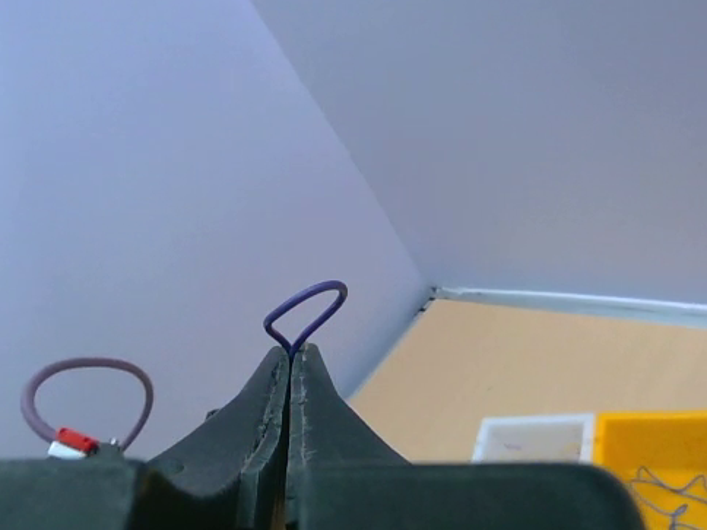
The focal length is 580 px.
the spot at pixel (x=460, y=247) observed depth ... 37.4 in.
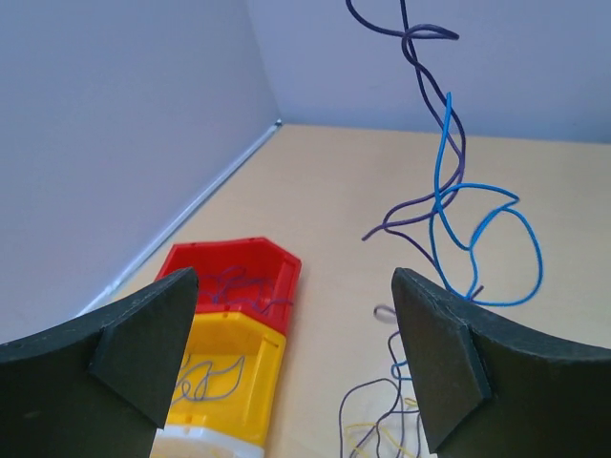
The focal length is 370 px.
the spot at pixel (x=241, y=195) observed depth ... 28.9 in.
